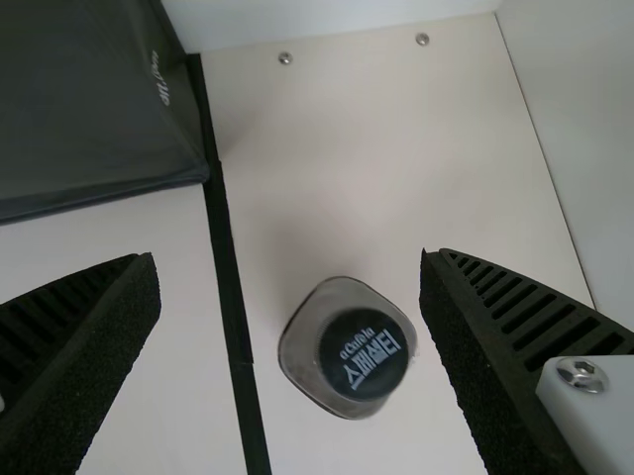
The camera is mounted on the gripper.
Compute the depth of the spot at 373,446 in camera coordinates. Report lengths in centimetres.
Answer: 30.8 centimetres
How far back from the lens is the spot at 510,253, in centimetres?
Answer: 34.9 centimetres
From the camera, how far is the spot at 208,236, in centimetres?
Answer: 33.7 centimetres
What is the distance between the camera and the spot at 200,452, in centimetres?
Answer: 30.0 centimetres
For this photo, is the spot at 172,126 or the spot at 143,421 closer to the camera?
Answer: The spot at 172,126
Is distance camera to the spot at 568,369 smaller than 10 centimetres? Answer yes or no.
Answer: Yes
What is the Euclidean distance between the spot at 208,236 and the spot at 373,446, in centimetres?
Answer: 22.0 centimetres
